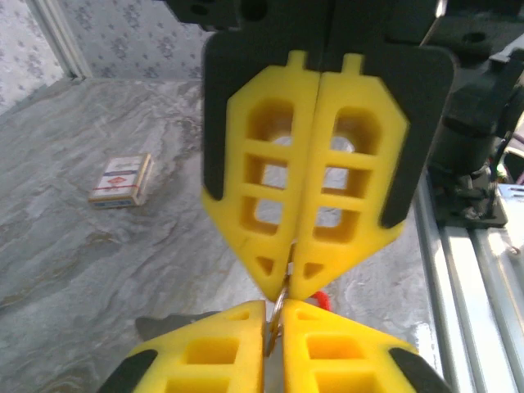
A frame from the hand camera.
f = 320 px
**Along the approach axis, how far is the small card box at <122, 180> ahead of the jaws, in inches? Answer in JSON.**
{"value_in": 12.2}

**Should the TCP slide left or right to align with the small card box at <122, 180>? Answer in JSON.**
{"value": "left"}

